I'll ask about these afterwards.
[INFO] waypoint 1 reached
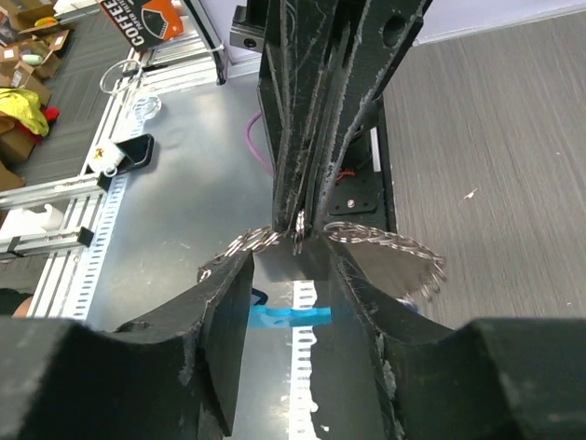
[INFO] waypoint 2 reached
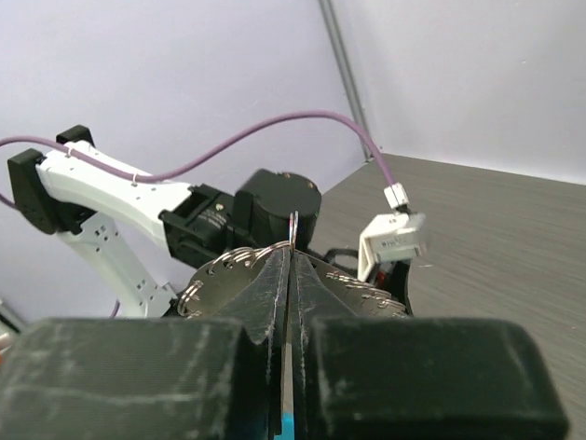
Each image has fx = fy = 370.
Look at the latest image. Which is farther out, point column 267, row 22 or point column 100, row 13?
point column 267, row 22
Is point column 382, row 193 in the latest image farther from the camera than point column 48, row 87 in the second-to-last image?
No
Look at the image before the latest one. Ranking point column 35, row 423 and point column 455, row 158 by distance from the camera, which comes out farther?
point column 455, row 158
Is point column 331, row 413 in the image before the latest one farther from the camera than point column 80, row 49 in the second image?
No
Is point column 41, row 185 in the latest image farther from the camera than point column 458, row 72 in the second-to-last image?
No
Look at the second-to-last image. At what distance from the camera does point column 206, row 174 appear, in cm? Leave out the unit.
63.3
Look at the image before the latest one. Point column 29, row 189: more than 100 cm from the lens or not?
No
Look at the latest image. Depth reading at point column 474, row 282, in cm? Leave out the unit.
59.2
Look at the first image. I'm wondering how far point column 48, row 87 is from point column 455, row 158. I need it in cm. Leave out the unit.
299.2
